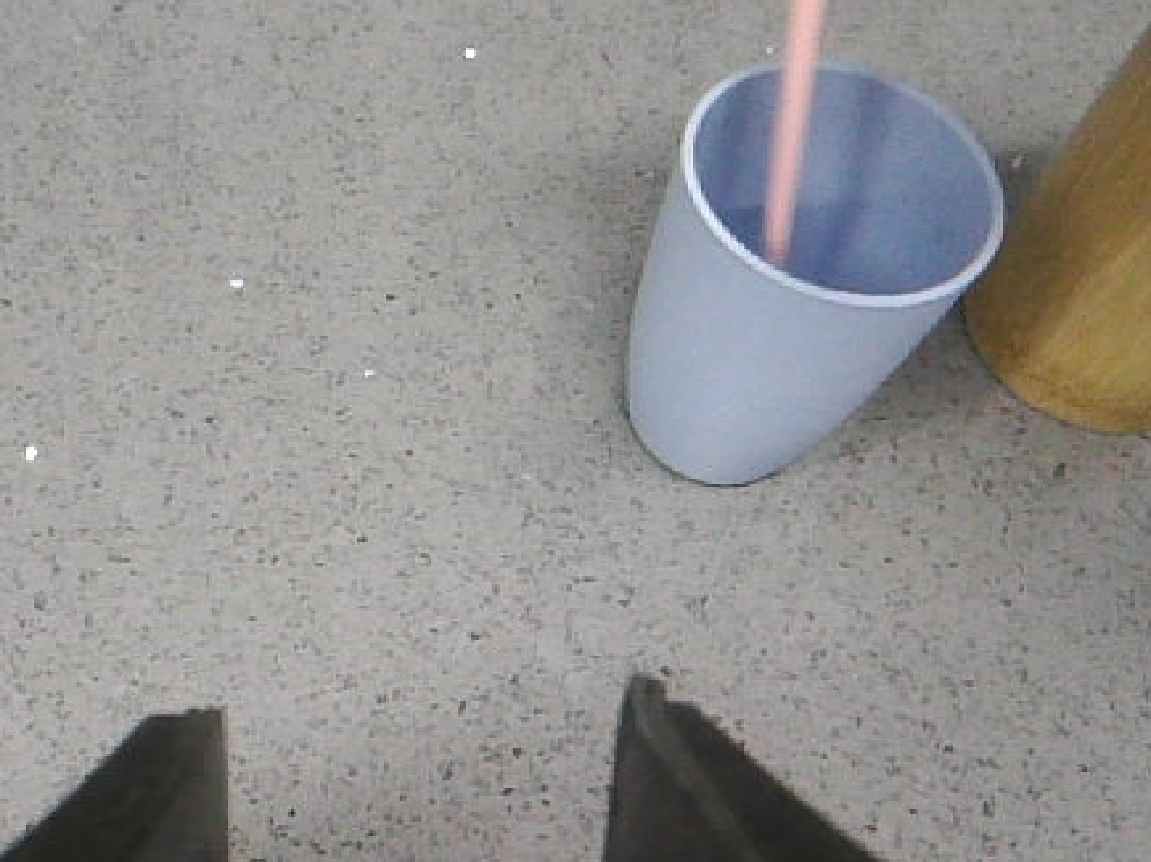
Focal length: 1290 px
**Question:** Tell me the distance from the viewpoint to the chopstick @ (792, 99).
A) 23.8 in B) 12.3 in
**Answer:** B) 12.3 in

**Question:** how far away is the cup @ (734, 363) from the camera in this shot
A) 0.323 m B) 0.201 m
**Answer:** A) 0.323 m

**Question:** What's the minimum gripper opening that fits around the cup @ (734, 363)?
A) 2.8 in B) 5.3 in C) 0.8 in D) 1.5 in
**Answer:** A) 2.8 in

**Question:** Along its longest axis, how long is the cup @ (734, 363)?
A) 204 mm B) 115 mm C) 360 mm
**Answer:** B) 115 mm

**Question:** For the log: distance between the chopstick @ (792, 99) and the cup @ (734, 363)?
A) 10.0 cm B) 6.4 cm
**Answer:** B) 6.4 cm

